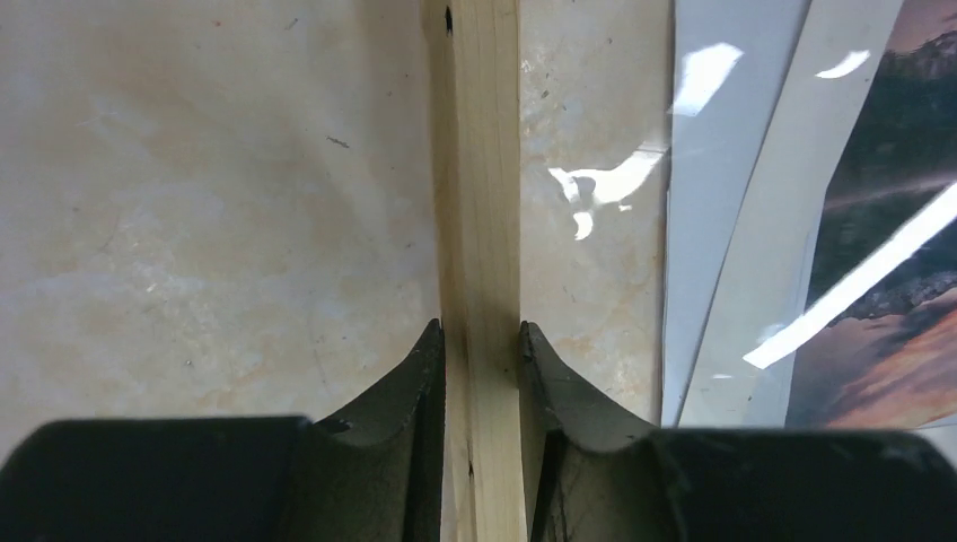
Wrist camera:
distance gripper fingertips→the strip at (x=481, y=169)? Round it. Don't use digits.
Five centimetres.
